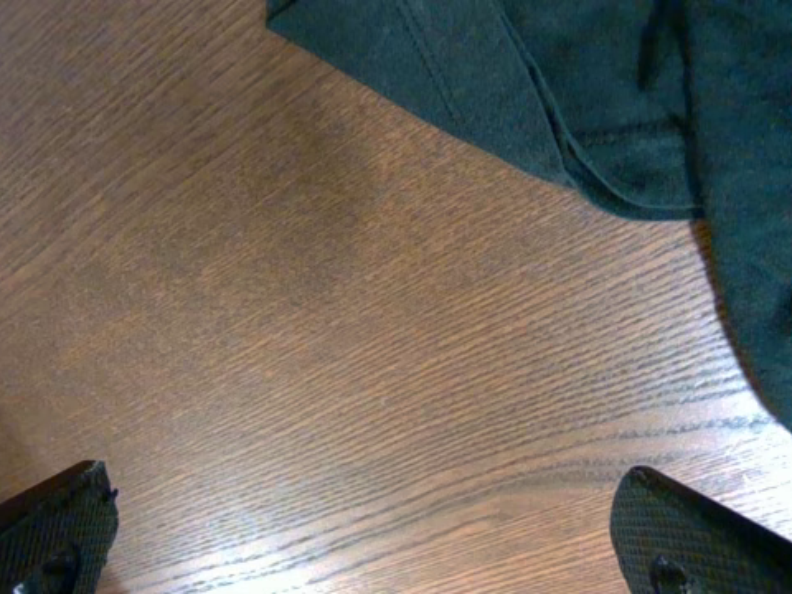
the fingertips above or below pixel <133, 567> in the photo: above
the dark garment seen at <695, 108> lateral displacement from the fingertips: right 9.2 centimeters
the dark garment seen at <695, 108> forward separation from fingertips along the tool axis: 8.5 centimeters
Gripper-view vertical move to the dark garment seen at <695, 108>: up
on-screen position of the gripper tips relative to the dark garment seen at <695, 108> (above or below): below
